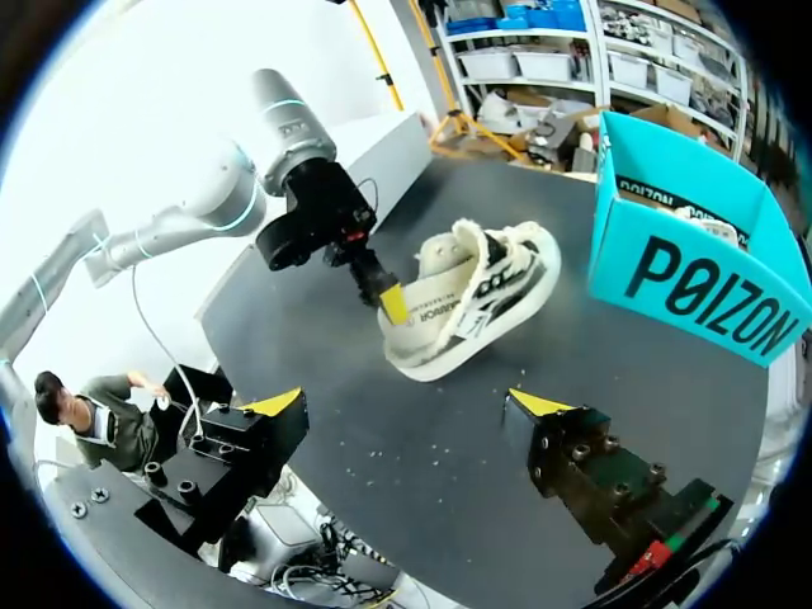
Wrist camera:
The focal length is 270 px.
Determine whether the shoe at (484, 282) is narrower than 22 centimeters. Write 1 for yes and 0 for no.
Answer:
1
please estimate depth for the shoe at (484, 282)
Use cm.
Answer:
Approx. 24.4 centimeters.
